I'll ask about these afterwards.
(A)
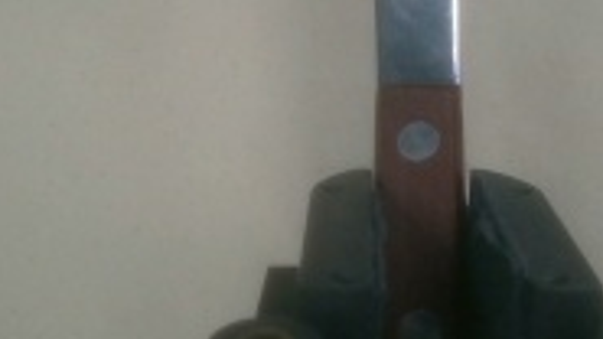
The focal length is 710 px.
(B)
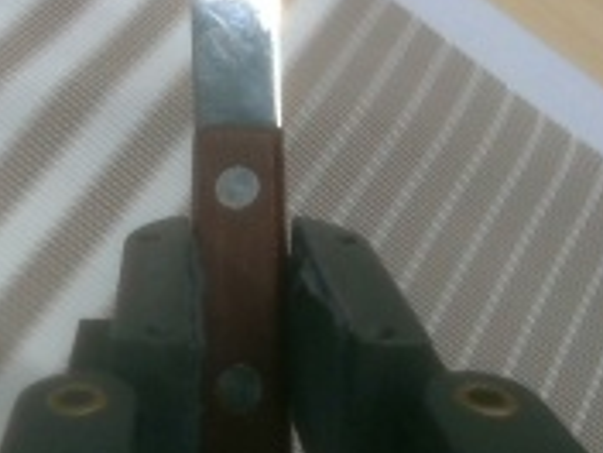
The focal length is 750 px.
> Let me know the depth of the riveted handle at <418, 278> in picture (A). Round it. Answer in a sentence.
The riveted handle at <418, 278> in picture (A) sits about 0.09m away.
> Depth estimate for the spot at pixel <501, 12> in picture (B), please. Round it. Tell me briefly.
Maybe 0.27m.
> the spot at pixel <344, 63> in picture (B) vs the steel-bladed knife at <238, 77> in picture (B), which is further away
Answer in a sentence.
I'd go with the spot at pixel <344, 63> in picture (B).
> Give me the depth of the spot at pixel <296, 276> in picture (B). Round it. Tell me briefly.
Depth: 0.09m.
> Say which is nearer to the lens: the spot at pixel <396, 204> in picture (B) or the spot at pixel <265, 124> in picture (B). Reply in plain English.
The spot at pixel <265, 124> in picture (B), by the look of it.
